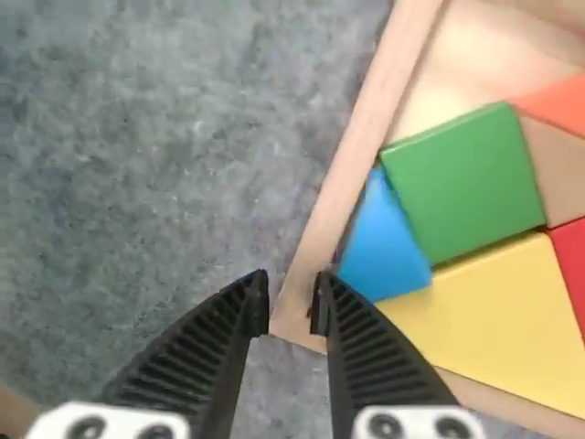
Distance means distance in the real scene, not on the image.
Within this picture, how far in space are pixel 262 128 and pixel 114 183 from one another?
5.0cm

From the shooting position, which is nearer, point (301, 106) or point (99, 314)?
point (301, 106)

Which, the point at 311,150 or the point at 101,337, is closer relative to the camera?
the point at 311,150

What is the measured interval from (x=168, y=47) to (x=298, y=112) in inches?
1.63

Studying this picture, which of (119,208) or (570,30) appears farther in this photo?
(119,208)

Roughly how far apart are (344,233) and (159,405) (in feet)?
0.23

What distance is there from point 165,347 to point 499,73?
0.11 m

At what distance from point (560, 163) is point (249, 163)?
87 mm

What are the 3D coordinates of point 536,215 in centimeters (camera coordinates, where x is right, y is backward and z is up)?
(6.5, -11.5, 0.1)

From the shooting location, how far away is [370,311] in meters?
0.11

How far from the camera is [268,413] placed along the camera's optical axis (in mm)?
147

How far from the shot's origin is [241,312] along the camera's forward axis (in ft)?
0.35

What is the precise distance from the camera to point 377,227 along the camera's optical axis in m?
0.12

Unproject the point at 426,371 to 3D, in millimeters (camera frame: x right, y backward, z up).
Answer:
(27, -88, -32)

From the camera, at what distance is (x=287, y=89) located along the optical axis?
0.12m

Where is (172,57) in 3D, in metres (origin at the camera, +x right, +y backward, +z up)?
(-0.037, -0.119, 0.047)

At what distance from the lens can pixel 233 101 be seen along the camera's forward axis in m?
0.12

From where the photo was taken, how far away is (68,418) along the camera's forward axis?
71mm

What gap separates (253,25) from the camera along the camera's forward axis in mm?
116

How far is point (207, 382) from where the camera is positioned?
84mm
